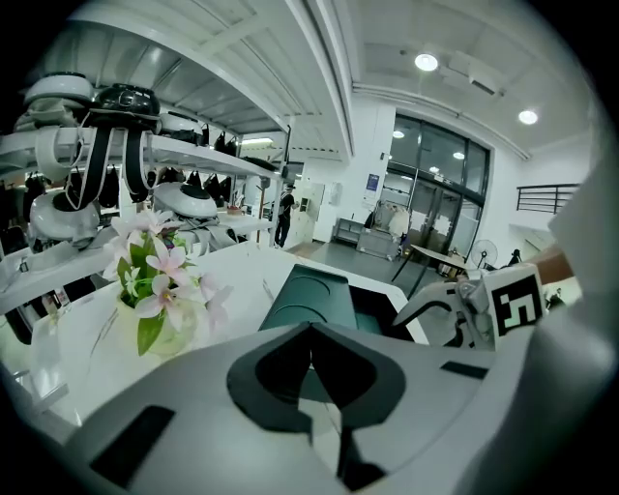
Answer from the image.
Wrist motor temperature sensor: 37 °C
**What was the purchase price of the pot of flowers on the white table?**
The purchase price of the flowers cannot be determined from the photo.

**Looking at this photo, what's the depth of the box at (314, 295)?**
about 0.27 m

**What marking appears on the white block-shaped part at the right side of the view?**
A black-and-white square fiducial marker

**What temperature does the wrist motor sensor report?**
The wrist motor temperature sensor reports 37 °C.

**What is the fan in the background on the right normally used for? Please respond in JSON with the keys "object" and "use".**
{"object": "fan", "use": "circulating air to provide cooling"}

